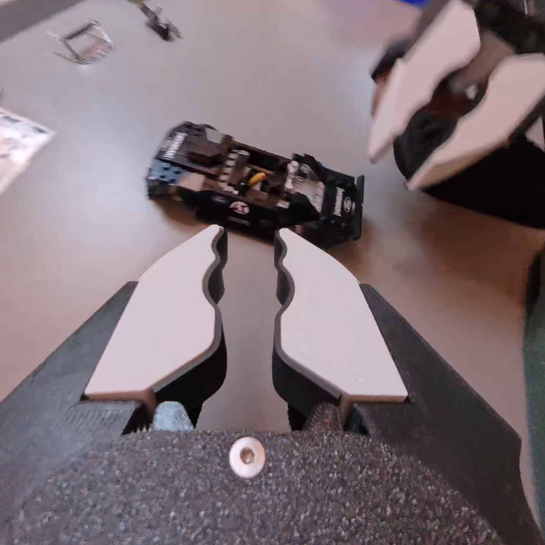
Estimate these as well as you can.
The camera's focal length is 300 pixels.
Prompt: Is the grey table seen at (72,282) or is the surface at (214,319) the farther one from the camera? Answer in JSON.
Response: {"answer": "grey table seen at (72,282)"}

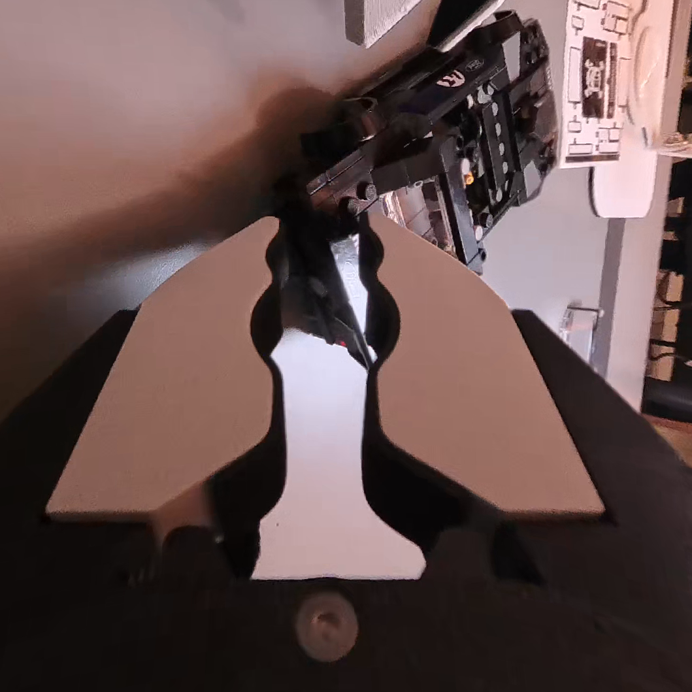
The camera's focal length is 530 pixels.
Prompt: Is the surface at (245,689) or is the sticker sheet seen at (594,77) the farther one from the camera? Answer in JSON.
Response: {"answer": "sticker sheet seen at (594,77)"}

